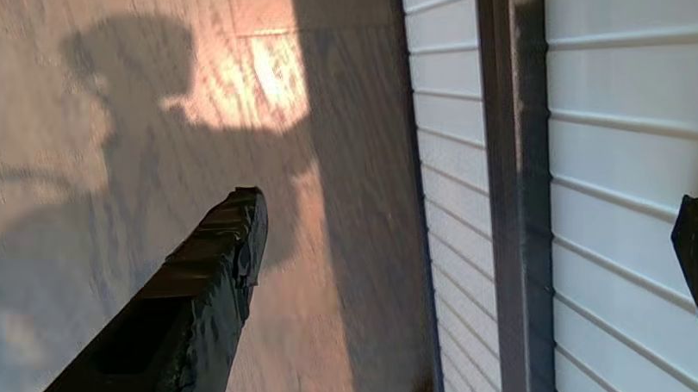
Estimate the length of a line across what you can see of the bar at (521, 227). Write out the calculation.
True size ≈ 2.4 cm
Edges: (492, 230), (551, 226)
Size in pixels = √((551 − 492)² + (230 − 226)²) = 59 px
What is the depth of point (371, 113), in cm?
45.7
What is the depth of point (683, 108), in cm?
13.0
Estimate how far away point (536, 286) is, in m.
0.21
